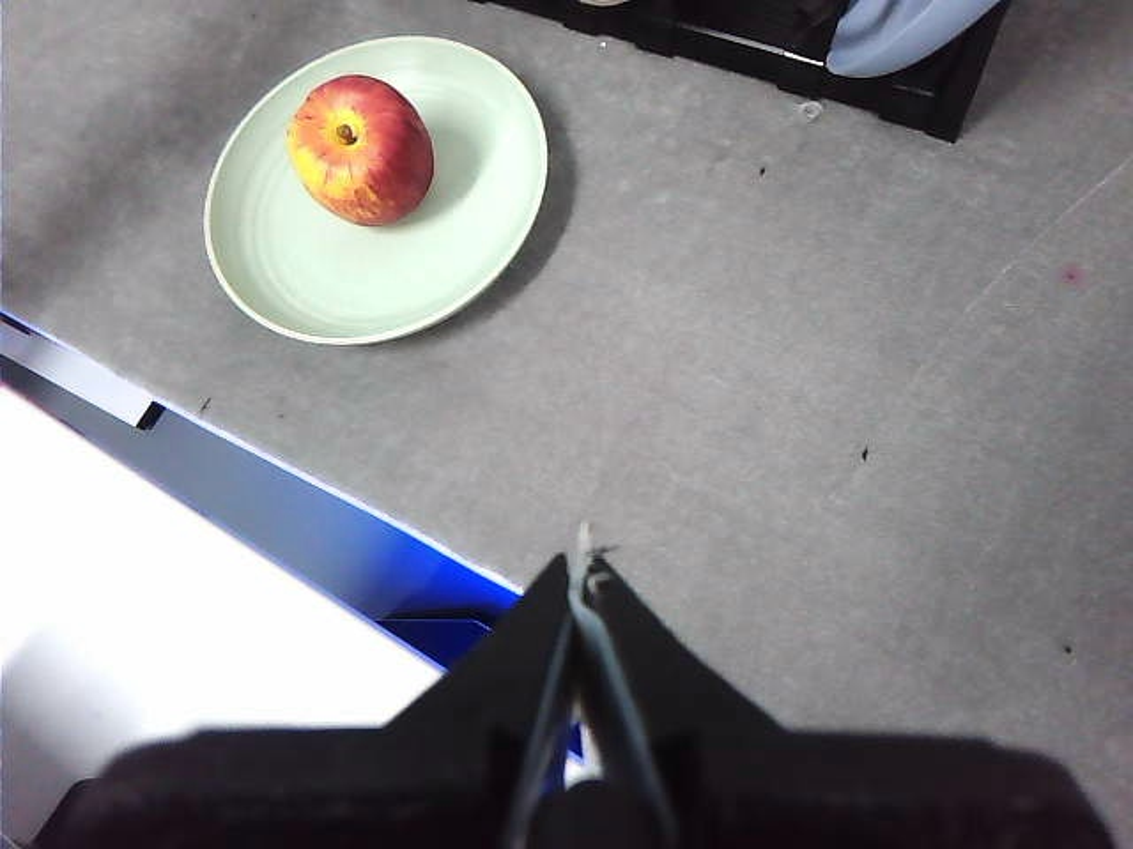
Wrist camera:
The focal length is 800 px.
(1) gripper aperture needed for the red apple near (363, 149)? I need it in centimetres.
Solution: Best guess: 6.9 cm.
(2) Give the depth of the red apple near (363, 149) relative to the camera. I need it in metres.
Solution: Around 0.402 m.
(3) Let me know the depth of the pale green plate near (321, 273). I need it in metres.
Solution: About 0.455 m from the camera.
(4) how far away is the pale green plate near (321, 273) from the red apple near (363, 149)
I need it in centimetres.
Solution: Roughly 8.4 cm.
